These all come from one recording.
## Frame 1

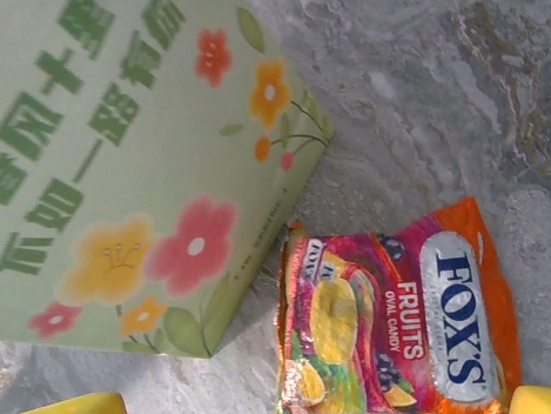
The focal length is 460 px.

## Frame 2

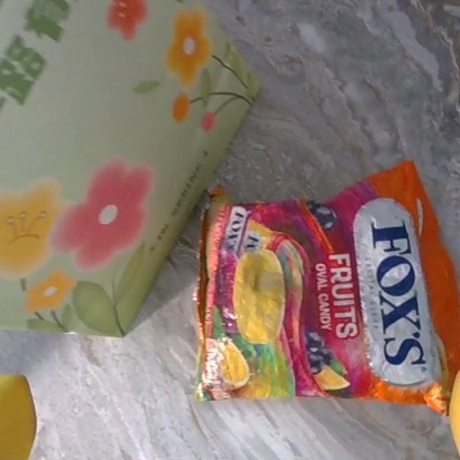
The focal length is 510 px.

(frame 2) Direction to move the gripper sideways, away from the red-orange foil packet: left.
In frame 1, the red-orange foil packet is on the right.
